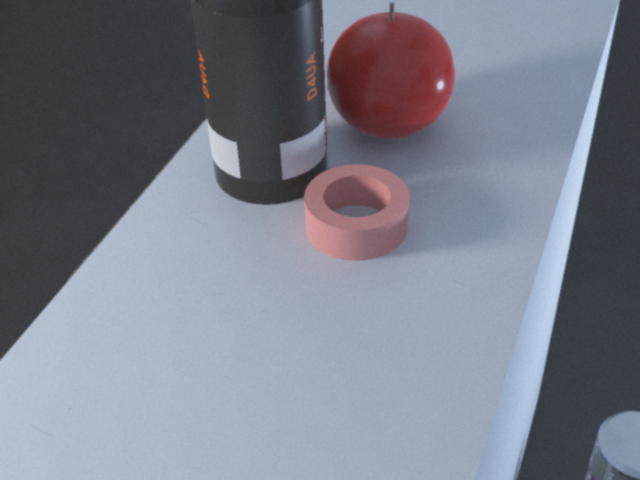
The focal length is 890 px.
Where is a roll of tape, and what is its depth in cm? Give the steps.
Pixel: (356, 231)
Opposite edges: (305, 212), (408, 212)
Size in pixels = 408 − 305 = 103 px
Real size ≈ 4.8 cm
Distance from the camera = focal length × real size ÷ size in pixels = 890 × 4.8 ÷ 103 = 41.5 cm
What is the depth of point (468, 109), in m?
0.509
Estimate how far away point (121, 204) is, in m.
1.152
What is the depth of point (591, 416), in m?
0.877
